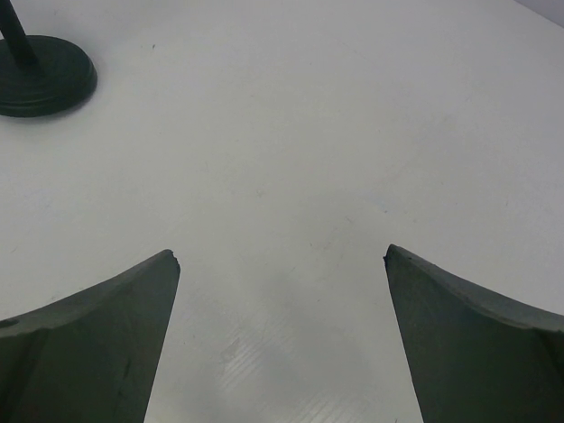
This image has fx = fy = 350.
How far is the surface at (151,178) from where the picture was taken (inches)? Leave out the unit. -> 12.9
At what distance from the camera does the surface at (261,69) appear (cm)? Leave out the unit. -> 39.6
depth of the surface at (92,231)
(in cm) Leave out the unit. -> 30.0
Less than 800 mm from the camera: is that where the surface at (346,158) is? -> yes
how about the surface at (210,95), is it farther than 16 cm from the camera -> yes
